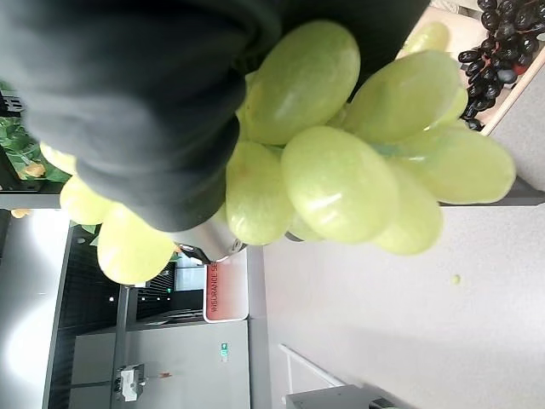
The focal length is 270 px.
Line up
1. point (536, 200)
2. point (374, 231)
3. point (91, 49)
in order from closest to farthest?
point (91, 49) < point (374, 231) < point (536, 200)

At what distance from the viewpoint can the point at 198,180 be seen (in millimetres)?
61

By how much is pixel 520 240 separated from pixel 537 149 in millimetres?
252

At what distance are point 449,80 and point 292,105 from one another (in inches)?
1.84

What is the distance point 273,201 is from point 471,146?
6.3 cm

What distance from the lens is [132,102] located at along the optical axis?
4.6cm

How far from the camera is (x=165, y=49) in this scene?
0.045 m

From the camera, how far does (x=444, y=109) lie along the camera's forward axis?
3.30 inches

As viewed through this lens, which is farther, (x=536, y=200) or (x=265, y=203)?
(x=536, y=200)

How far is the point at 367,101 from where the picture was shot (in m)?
0.087

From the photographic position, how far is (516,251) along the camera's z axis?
2.524 feet

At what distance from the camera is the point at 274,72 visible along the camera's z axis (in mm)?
76

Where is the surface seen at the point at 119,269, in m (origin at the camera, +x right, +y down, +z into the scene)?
(-0.050, 0.018, 0.096)

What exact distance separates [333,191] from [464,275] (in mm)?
1121

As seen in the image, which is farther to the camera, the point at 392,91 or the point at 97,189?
the point at 392,91

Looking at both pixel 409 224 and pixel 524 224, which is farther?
pixel 524 224

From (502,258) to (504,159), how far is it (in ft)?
3.239

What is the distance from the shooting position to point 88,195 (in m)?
0.100

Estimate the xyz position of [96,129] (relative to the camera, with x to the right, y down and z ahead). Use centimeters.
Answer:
(-3.0, -1.6, 5.0)

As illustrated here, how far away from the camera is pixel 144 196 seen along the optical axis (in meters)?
0.061

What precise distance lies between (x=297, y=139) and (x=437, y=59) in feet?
0.156

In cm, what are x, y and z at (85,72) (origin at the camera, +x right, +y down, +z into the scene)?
(-2.8, -2.3, 4.3)

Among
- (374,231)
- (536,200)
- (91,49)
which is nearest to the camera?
(91,49)
